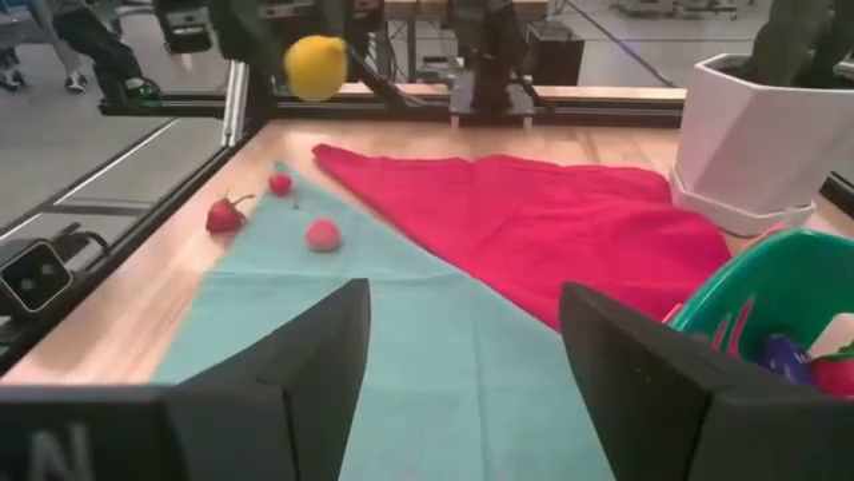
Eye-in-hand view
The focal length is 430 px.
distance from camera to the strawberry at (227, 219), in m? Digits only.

0.429

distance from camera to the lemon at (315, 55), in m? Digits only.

0.308

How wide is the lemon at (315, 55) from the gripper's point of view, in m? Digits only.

0.046

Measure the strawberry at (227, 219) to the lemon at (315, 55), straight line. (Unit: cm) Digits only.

20.3

